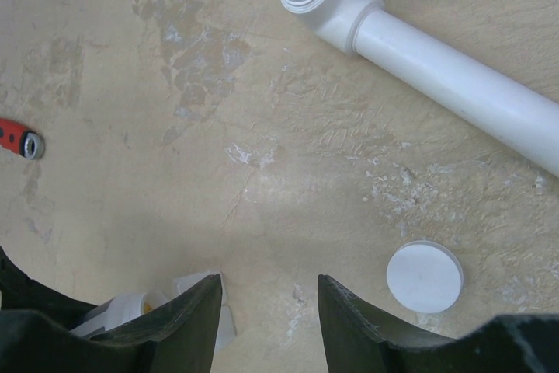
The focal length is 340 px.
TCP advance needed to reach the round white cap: 0.023 metres
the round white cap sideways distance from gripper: right: 0.087 metres
